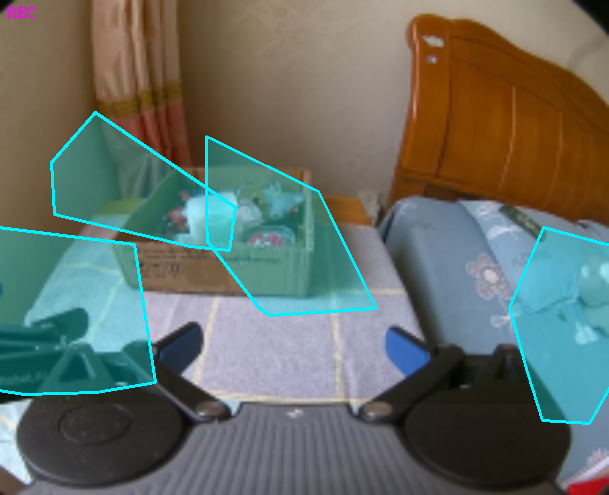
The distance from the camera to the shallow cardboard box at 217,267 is 0.32 metres.
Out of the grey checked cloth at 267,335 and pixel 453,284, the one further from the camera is pixel 453,284.
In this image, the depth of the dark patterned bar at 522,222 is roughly 0.60 metres.
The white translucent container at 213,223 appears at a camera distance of 0.33 metres.
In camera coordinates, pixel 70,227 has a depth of 0.59 metres.
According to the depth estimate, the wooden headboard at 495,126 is 0.65 metres from the camera.
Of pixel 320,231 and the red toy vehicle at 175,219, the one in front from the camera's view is the red toy vehicle at 175,219.
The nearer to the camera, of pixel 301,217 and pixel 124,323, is pixel 124,323.
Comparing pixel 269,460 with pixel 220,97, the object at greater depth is pixel 220,97.
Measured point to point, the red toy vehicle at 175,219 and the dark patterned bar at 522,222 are 0.84 metres apart.
